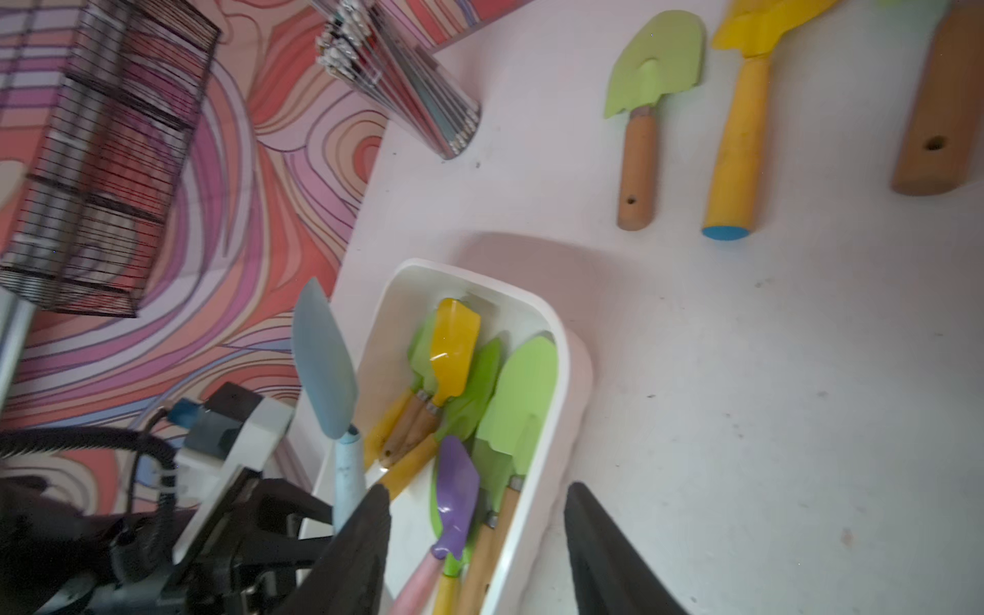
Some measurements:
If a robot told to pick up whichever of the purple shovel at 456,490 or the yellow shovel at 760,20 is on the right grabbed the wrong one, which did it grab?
the purple shovel
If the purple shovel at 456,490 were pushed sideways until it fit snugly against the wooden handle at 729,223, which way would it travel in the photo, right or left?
right
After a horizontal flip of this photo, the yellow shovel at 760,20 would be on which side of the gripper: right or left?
left
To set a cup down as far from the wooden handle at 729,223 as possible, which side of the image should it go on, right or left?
left
